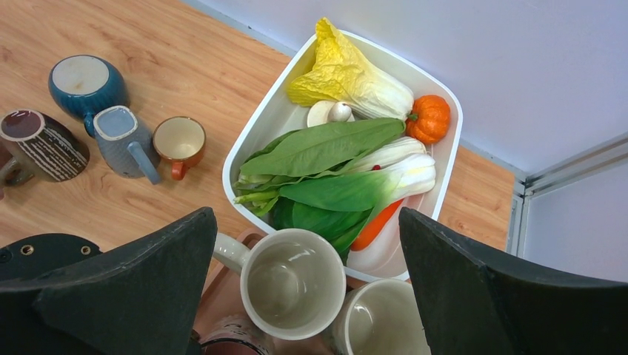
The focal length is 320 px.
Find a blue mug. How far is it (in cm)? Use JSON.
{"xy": [132, 157], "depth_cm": 38.4}
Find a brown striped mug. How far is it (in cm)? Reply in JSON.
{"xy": [47, 151], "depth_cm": 35.5}
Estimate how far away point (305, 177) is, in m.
0.401
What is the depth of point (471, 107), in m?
0.542
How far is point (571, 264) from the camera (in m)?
0.476
